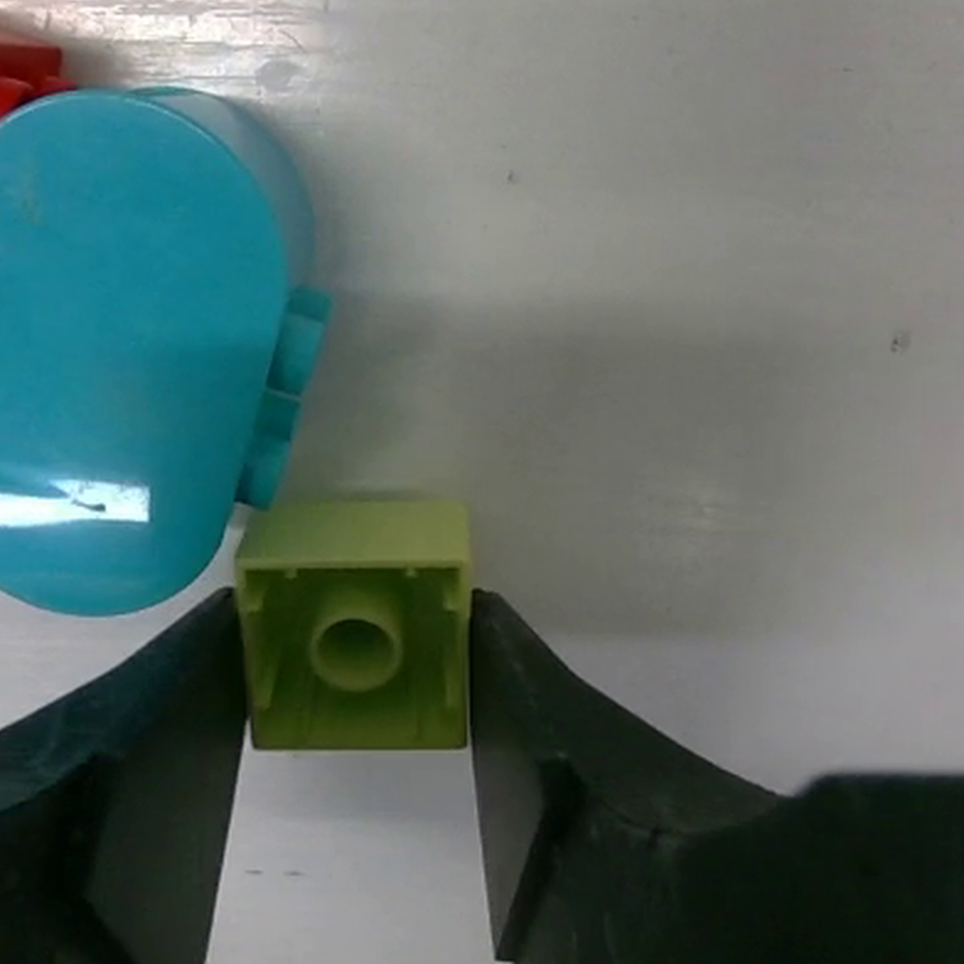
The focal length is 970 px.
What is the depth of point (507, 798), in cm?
9.5
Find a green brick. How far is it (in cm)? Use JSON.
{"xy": [352, 591], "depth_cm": 13.0}
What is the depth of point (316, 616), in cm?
13.1
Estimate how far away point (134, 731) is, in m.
0.090
